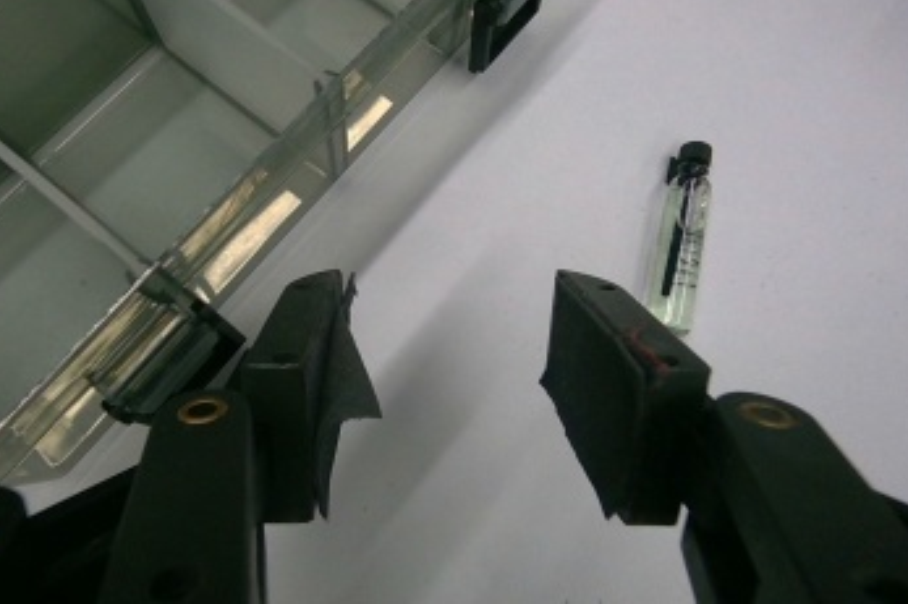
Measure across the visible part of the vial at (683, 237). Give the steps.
True size ≈ 1.2 cm
Edges: (657, 233), (703, 240)
Apparent size = √((703 − 657)² + (240 − 233)²) = 47 px
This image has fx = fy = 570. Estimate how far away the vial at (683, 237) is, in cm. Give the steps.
Depth = focal length × true size ÷ apparent size = 570 × 1.2 ÷ 47 = 14.6 cm
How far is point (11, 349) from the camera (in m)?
0.132
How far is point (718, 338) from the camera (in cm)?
14.3
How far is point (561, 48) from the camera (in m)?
0.162
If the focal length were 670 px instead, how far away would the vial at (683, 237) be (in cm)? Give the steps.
Depth = focal length × true size ÷ apparent size = 670 × 1.2 ÷ 47 = 17.1 cm
